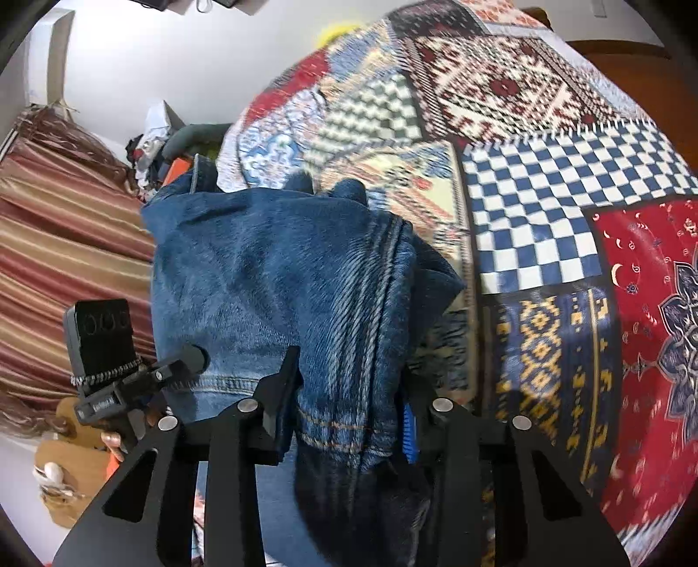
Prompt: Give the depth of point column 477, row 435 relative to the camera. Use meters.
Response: 0.059 m from the camera.

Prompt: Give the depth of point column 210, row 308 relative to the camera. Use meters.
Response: 0.123 m from the camera.

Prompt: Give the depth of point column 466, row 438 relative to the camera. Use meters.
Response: 0.059 m from the camera.

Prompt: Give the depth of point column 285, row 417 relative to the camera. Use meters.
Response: 0.077 m from the camera.

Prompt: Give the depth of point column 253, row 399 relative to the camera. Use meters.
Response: 0.078 m from the camera.

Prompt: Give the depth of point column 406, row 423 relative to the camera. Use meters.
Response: 0.077 m from the camera.

